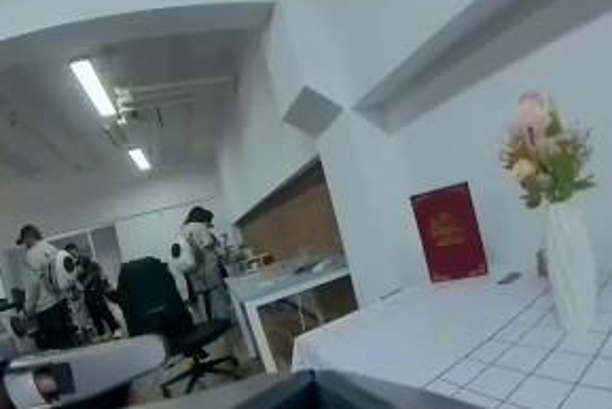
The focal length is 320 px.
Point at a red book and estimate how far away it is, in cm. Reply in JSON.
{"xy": [445, 212], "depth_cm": 88.6}
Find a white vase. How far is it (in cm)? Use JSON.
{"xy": [572, 270], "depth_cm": 39.9}
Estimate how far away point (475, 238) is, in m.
0.85
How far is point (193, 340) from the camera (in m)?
2.20
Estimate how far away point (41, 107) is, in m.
3.19
